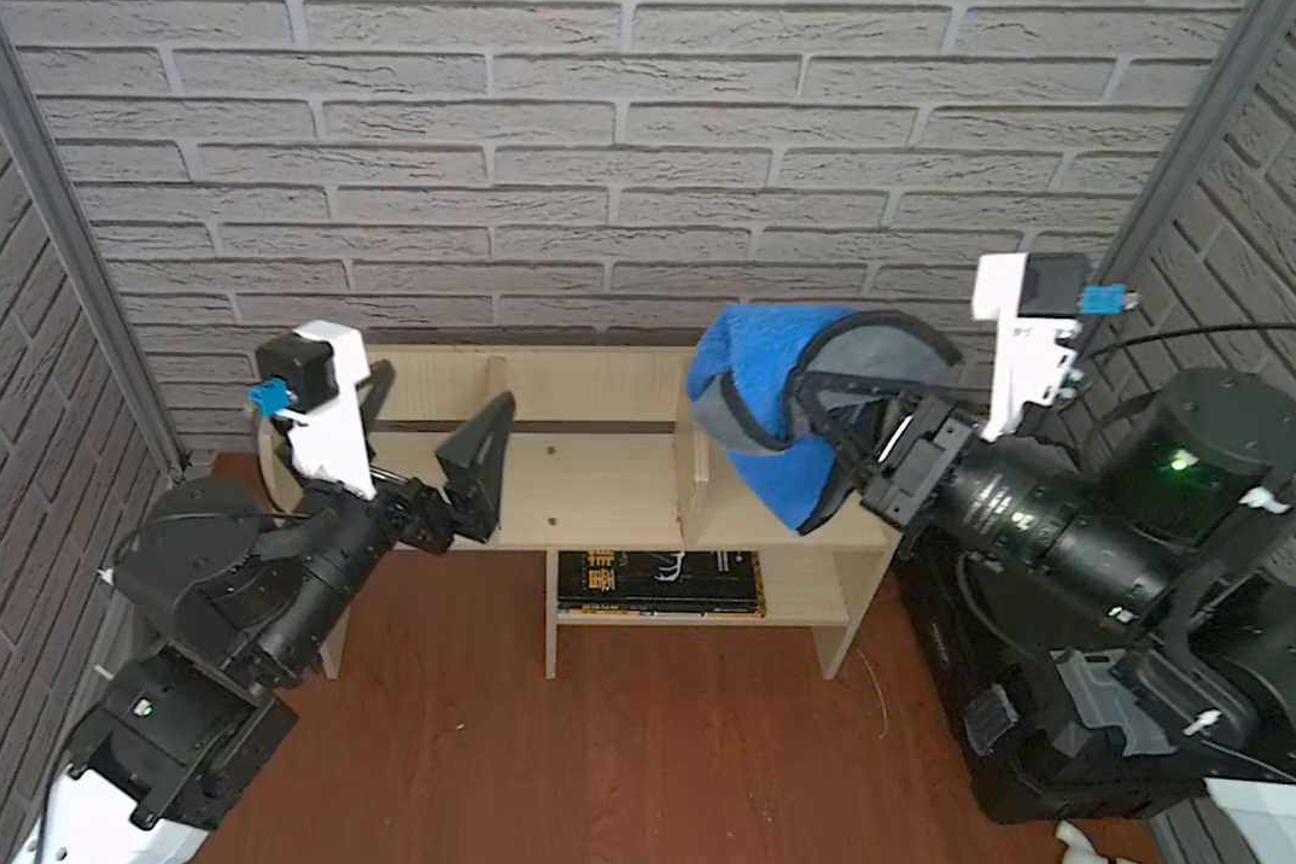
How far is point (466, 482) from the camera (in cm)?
48.5
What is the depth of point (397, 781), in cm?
93.0
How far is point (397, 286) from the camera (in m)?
1.055
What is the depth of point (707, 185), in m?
0.958
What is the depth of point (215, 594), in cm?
39.3
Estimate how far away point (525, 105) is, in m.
0.891
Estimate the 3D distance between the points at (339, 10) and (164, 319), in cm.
44.8
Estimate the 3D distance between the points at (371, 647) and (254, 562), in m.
0.663
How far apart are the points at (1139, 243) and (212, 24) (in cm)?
99.7
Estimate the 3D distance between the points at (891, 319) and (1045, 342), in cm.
7.3
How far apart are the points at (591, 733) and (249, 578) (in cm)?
63.4
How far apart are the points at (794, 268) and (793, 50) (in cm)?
24.7
